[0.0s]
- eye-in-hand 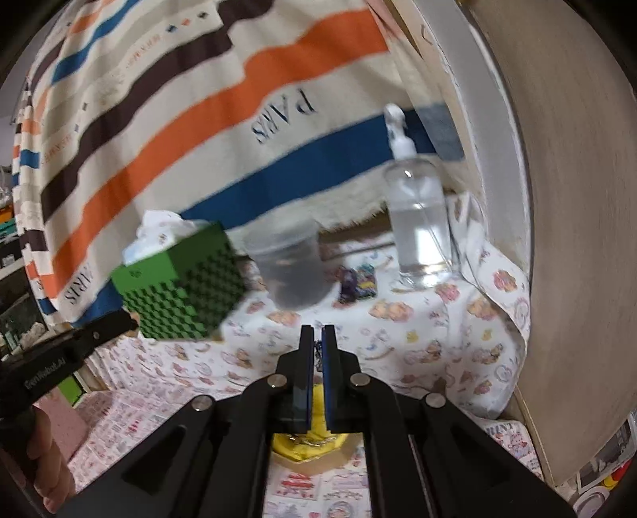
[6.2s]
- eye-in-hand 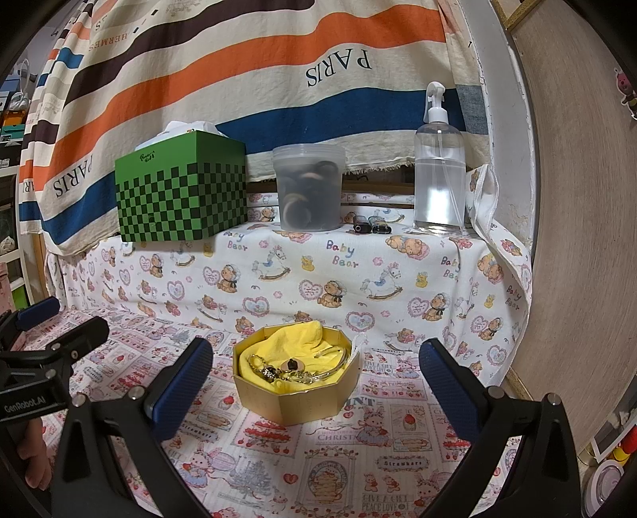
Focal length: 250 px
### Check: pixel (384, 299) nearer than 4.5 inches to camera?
No.

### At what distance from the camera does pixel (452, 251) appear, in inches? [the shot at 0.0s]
About 10.5 inches.

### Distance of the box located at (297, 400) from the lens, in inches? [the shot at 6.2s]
About 6.9 inches.

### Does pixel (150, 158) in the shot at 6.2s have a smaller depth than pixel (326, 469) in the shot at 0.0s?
No.

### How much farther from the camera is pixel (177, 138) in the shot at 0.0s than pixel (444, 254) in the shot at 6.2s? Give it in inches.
1.7 inches.

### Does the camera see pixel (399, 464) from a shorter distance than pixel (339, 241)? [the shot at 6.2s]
Yes.

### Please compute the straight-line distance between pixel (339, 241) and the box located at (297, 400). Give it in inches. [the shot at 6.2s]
About 6.6 inches.

